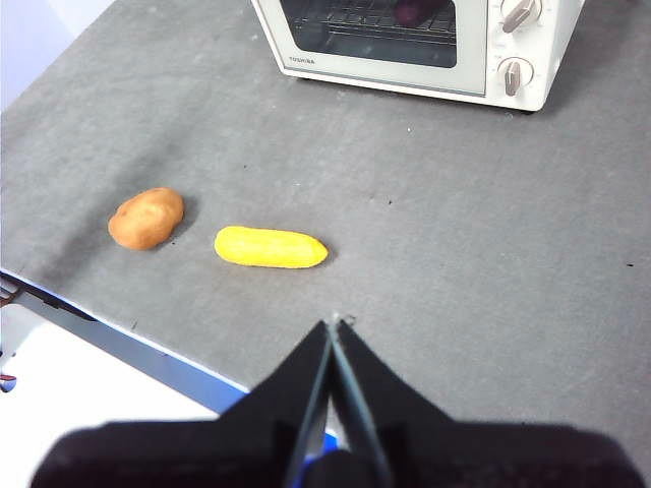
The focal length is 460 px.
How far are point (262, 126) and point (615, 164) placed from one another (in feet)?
1.449

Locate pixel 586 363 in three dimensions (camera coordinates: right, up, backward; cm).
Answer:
(22.0, -10.5, -40.1)

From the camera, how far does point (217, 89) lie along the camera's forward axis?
2.373ft

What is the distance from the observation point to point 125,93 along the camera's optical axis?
2.547 feet

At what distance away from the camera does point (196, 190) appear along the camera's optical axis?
2.040ft

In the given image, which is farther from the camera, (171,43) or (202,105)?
(171,43)

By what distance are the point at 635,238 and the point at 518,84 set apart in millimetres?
194

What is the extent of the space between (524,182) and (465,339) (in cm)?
19.3

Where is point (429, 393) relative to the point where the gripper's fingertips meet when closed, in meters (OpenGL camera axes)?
(0.086, -0.108, -0.296)

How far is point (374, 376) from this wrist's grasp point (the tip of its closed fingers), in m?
0.029

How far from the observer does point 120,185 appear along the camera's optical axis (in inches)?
26.04

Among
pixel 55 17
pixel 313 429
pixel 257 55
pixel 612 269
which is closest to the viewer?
pixel 313 429

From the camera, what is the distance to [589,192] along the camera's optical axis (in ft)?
1.580

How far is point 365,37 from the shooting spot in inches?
22.14

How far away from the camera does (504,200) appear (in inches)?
19.74

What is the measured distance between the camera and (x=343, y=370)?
100mm

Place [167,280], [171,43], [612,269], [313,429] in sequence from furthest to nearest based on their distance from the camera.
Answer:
[171,43], [167,280], [612,269], [313,429]

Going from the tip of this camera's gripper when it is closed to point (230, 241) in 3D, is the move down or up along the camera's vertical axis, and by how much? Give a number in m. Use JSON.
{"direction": "up", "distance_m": 0.031}

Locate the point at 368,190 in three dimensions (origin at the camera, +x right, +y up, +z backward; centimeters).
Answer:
(4.2, 6.3, -55.2)

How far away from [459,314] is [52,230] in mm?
561

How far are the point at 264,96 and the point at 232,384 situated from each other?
0.426 meters

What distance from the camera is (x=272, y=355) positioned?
0.475 meters

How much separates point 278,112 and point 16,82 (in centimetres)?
120.4

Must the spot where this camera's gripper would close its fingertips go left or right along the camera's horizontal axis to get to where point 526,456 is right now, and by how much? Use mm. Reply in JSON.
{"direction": "right", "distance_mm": 21}

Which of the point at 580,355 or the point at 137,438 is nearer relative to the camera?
the point at 137,438

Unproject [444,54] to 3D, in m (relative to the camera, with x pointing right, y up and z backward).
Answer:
(0.124, 0.211, -0.516)

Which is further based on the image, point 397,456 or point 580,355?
point 580,355
